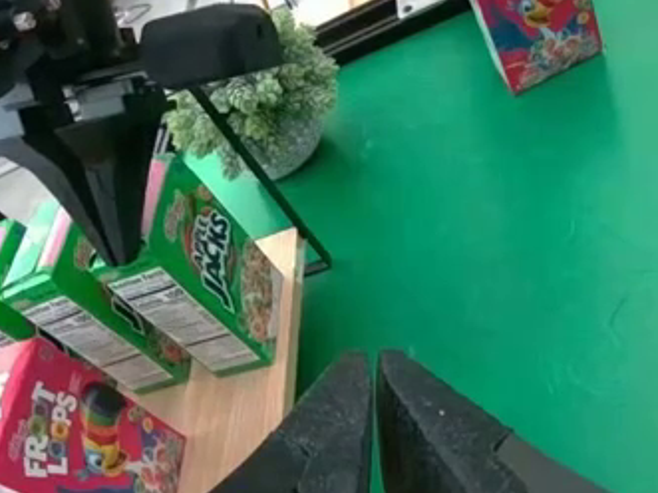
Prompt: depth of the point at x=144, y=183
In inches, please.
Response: approximately 12.0 inches

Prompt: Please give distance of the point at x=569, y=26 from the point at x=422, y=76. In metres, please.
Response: approximately 0.142 metres

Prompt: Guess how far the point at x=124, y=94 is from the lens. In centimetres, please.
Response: approximately 27.0 centimetres

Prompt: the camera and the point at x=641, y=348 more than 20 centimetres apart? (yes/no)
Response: yes

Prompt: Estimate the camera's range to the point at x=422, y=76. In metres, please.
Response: approximately 0.575 metres

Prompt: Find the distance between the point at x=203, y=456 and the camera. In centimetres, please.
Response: approximately 36.8 centimetres

